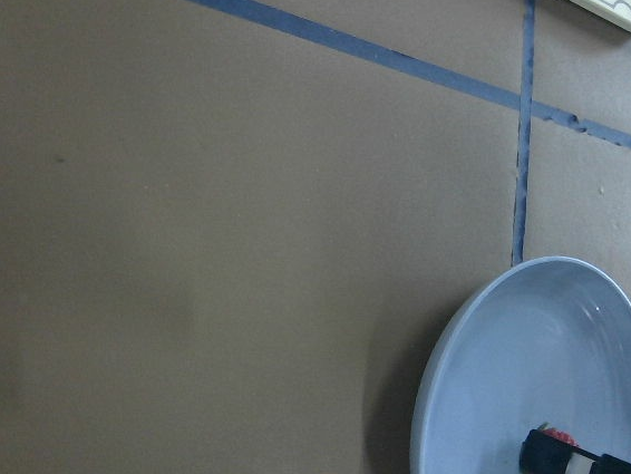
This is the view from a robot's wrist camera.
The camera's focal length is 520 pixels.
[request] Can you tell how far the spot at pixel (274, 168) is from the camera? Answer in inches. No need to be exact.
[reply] 9 inches
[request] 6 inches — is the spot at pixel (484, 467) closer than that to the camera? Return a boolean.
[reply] false
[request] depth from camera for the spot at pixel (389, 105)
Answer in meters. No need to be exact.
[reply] 0.27 meters
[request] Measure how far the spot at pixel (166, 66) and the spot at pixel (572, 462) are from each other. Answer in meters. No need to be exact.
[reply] 0.28 meters
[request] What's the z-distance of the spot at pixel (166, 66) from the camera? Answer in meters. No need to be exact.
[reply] 0.22 meters
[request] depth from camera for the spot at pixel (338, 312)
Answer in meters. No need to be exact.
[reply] 0.25 meters
